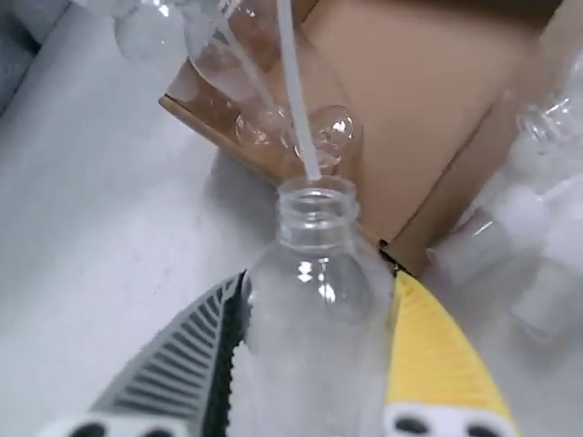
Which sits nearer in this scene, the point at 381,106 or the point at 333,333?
the point at 333,333

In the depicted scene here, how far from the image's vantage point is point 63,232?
340 mm

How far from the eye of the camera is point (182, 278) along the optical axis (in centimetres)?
25.3

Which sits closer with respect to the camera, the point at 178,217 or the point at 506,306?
the point at 506,306

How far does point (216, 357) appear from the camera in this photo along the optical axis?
0.10m

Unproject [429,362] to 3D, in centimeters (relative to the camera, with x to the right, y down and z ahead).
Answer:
(3.0, 3.2, 9.0)

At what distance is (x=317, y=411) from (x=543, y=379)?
0.09m

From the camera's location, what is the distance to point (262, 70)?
26.3cm

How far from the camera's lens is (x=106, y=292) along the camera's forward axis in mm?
287

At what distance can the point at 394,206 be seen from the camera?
201 millimetres

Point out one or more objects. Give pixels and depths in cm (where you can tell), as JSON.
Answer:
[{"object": "clear bottle", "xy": [314, 301]}, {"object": "cardboard box", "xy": [428, 101], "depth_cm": 21.3}]

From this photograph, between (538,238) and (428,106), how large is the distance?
0.289 ft

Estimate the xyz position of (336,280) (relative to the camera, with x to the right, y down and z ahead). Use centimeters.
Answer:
(1.2, 1.8, 11.5)

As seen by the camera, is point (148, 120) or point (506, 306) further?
point (148, 120)

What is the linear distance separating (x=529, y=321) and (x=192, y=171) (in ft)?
0.70

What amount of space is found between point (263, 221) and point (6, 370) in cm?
25.5

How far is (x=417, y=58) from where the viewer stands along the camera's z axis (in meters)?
0.22

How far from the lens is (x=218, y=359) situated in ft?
0.31
